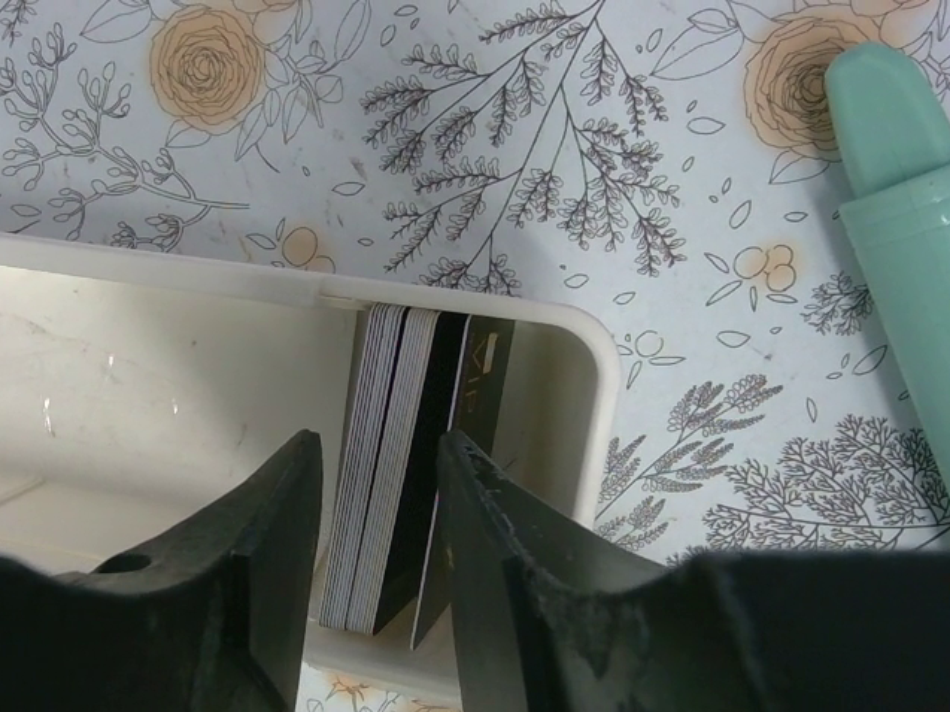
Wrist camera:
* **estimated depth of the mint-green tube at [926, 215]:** 154 mm
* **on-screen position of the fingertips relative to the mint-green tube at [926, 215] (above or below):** below
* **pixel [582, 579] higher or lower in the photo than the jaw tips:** lower
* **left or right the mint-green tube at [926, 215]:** right
